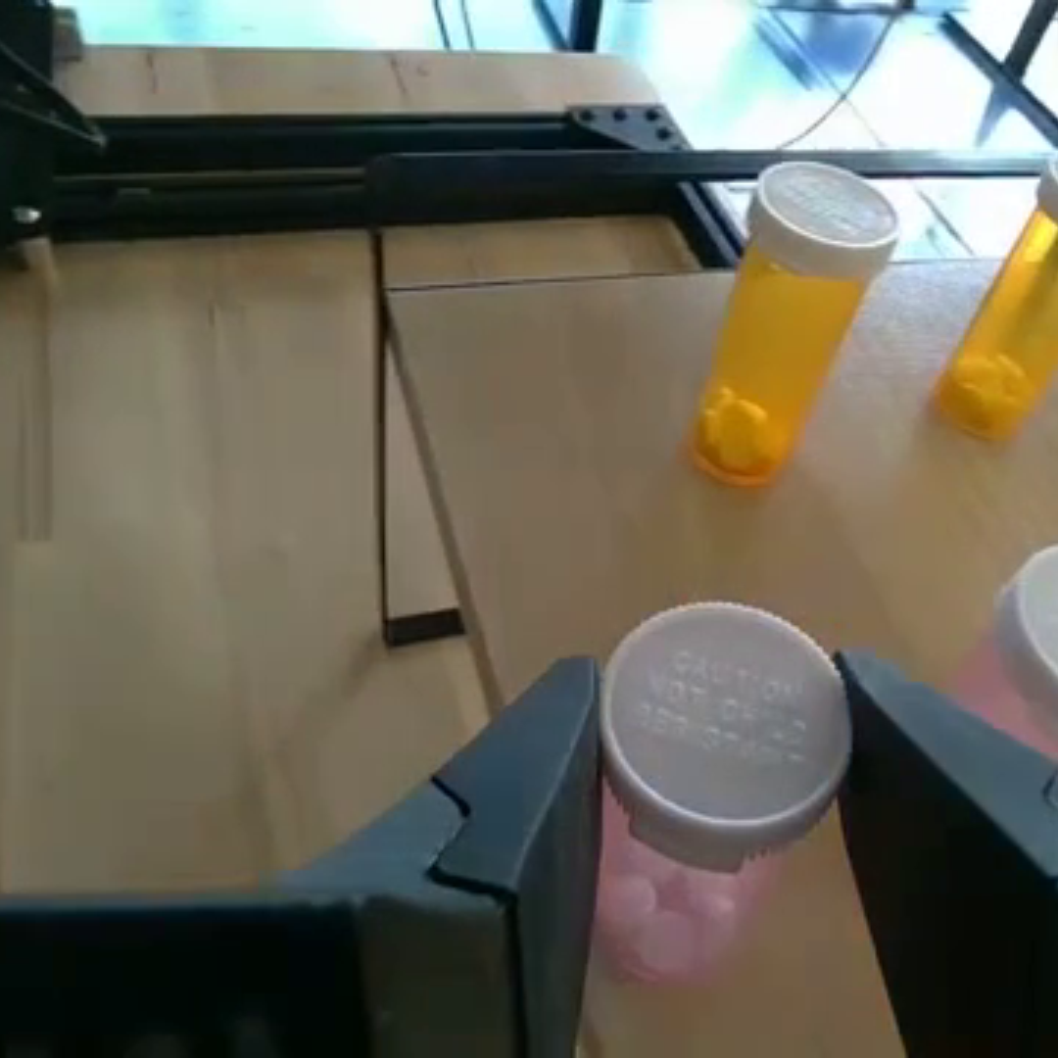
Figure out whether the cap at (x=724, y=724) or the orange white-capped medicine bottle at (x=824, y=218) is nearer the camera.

The cap.

